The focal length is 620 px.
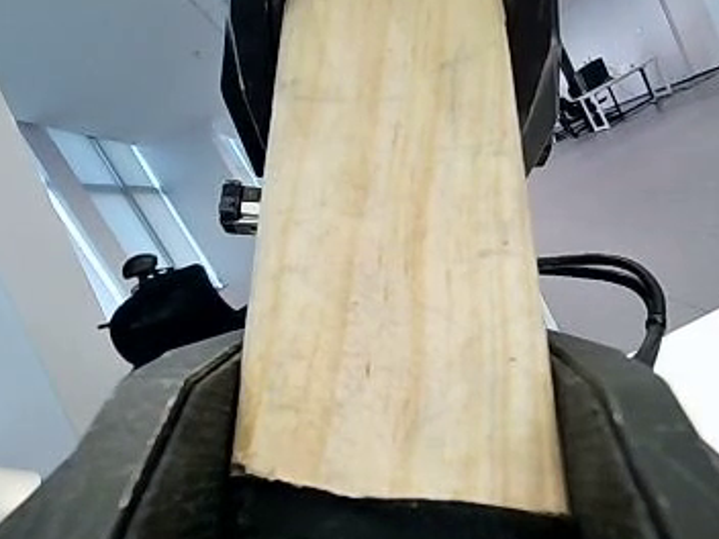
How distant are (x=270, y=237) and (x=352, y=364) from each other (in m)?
0.03

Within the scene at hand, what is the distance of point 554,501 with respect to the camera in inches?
2.74

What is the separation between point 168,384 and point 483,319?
40 millimetres

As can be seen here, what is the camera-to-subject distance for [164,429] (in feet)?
0.21

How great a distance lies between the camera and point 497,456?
73 mm

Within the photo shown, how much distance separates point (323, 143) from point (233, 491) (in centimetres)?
5.5

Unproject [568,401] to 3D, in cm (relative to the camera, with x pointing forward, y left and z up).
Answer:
(7.3, -2.6, -1.6)

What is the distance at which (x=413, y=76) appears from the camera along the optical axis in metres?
0.11

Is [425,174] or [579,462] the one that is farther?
[425,174]

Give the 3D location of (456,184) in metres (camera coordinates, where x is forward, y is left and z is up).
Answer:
(0.094, -0.015, 0.013)

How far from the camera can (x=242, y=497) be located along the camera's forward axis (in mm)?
75

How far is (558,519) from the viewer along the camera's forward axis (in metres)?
0.07

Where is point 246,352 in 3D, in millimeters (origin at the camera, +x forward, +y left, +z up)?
(84, 15, -11)

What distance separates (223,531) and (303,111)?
0.07 m

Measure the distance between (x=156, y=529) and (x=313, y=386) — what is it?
2.7 centimetres

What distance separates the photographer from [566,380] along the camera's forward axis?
0.246ft

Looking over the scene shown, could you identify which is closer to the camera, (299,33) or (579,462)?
(579,462)

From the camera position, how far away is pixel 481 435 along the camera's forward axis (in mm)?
74

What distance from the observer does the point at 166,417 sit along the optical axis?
67mm
